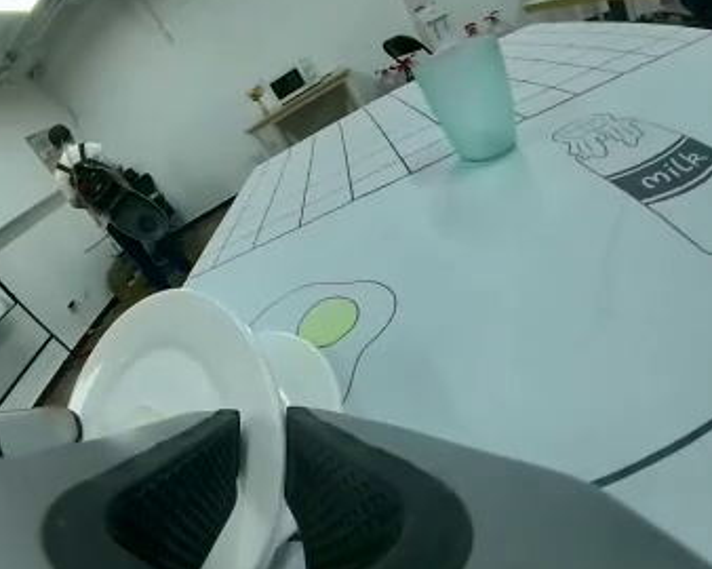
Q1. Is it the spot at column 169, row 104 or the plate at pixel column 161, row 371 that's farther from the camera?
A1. the spot at column 169, row 104

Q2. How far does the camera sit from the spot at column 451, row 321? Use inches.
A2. 7 inches

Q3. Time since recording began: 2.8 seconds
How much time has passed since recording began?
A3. 2.8 seconds have passed since recording began.

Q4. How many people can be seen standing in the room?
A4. One person can be seen.

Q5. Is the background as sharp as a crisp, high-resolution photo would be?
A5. No, the background looks soft and somewhat blurry.

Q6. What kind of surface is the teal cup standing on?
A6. A white tabletop with printed drawings

